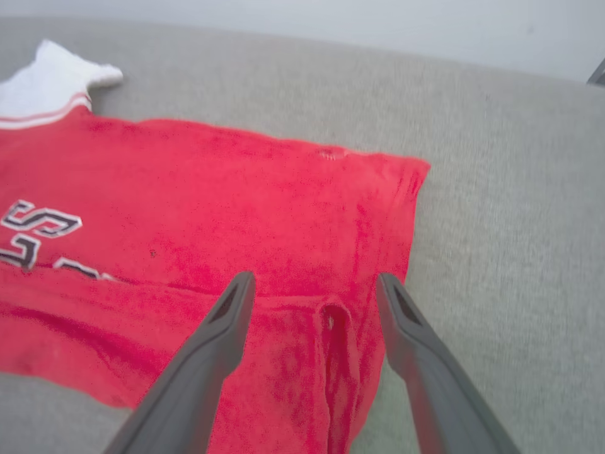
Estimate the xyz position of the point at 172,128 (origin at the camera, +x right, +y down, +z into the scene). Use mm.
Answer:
(-106, -80, 254)

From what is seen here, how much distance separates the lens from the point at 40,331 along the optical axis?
18.3 cm

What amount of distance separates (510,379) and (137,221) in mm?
254

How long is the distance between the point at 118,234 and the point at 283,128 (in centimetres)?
14.7

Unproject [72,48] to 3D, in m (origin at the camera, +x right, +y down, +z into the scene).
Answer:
(-0.269, -0.208, 0.355)

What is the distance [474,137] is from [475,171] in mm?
36

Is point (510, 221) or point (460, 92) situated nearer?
point (510, 221)

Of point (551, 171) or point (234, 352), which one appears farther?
point (551, 171)

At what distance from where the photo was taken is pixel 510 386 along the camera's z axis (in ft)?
0.530

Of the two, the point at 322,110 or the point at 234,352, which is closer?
the point at 234,352

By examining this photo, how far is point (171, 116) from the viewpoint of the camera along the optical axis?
0.274m

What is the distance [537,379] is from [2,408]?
317 mm

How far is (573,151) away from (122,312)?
1.139ft

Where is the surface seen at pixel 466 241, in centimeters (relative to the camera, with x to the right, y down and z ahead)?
(10.8, 1.0, 20.1)

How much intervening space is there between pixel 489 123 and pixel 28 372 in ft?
1.215

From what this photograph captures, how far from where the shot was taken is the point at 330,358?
0.551ft

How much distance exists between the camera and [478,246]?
0.199m

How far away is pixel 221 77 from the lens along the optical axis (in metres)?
0.301

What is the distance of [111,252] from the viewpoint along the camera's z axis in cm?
21.3

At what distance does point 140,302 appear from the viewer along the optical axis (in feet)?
0.627

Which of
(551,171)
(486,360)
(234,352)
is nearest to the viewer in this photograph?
(234,352)

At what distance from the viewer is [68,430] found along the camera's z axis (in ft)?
0.579

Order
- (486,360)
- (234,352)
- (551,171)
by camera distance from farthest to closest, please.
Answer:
(551,171)
(486,360)
(234,352)
